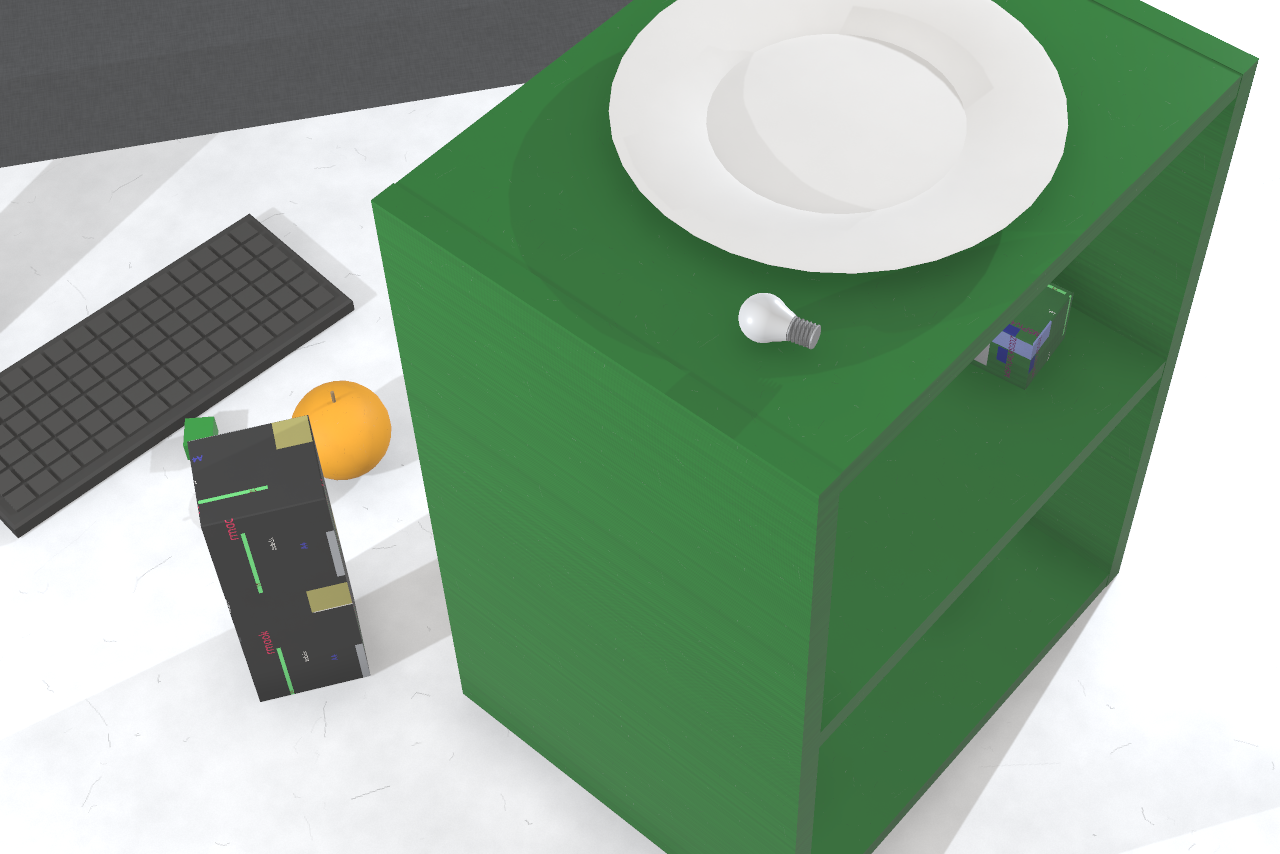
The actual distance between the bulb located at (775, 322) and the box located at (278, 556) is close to 44 centimetres.
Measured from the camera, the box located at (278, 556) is 124 centimetres away.
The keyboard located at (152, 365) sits 151 centimetres from the camera.
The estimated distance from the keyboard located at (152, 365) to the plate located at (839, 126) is 69 centimetres.
